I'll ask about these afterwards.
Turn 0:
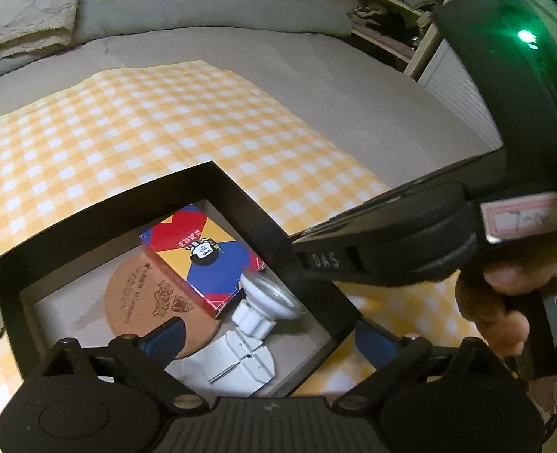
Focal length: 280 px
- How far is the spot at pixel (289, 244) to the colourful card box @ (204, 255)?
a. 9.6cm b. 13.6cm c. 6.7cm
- c
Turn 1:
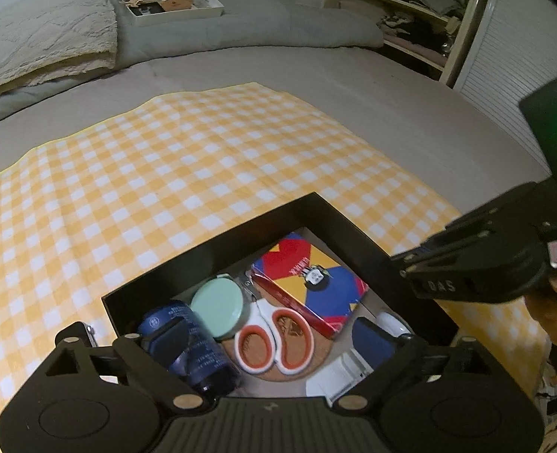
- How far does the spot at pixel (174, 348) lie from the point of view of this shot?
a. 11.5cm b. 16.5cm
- a
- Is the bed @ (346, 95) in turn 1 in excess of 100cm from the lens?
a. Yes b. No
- b
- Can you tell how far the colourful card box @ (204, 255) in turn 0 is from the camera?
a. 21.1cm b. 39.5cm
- a
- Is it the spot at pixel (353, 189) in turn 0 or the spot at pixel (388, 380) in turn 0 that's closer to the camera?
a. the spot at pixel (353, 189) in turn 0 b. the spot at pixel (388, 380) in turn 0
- b
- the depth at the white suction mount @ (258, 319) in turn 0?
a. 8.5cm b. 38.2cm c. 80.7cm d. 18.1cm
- d
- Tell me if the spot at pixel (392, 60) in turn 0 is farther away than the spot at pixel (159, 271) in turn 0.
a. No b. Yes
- b
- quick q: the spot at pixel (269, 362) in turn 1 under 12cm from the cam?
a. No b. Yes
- a
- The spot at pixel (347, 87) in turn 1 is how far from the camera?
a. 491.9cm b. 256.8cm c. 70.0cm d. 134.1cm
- c
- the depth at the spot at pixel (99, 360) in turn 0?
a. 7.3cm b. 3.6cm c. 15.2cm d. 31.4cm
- a
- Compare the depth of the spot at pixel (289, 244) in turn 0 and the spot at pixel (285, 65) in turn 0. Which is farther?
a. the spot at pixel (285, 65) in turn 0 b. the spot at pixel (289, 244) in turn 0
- a
